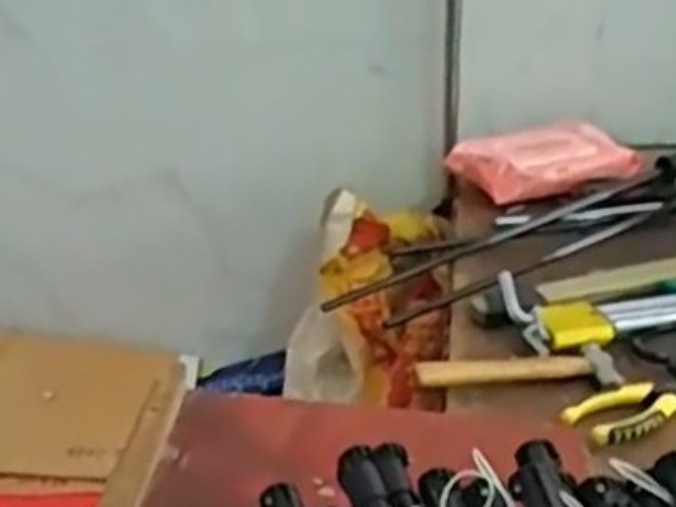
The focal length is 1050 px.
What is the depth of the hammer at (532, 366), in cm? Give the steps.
Opposite edges: (414, 366), (613, 365)
True span across the view ≈ 15.8 cm
Apparent span = √((613 - 414)² + (366 - 365)²) = 199 px
Distance = focal length · true span / apparent span = 1050 · 15.8 / 199 = 83.4 cm
